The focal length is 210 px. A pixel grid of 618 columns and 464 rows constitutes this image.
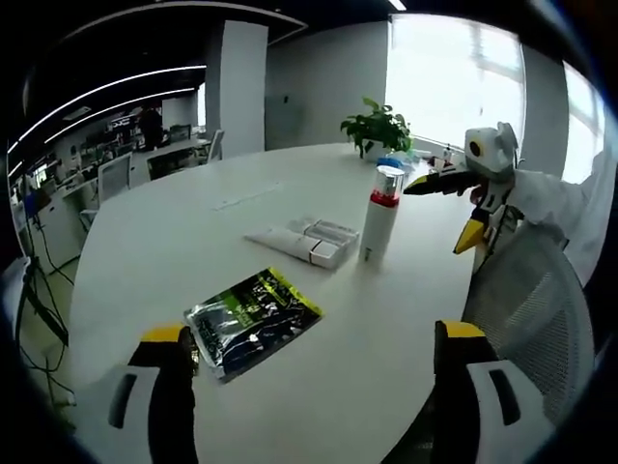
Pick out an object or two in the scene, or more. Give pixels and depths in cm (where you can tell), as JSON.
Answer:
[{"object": "white pump bottle", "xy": [379, 214], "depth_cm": 27.8}, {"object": "round white table", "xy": [183, 242], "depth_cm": 37.4}, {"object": "potted plant", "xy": [379, 126], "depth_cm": 91.3}, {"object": "white mesh chair", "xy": [527, 309]}]

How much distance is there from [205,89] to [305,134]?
1.918 meters

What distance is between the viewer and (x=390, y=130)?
0.922m

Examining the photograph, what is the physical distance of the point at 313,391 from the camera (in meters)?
0.168

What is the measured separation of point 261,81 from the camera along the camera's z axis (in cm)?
244.0

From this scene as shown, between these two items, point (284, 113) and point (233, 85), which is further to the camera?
point (284, 113)

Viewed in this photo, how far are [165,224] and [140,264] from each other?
0.157 meters

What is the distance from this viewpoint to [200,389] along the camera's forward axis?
5.88 inches

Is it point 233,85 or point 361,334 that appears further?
point 233,85

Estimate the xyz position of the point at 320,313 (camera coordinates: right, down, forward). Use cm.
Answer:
(1.0, 10.7, 25.5)

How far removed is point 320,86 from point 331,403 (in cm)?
341.6

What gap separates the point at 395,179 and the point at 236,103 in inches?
119.58

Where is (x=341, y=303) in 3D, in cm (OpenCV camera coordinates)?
(4.0, 10.0, 27.4)

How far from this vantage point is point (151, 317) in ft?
0.699

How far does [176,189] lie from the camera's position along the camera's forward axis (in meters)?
0.638

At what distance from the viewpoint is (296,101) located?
2.952 m

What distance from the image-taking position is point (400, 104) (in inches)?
80.85

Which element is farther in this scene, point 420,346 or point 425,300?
point 425,300
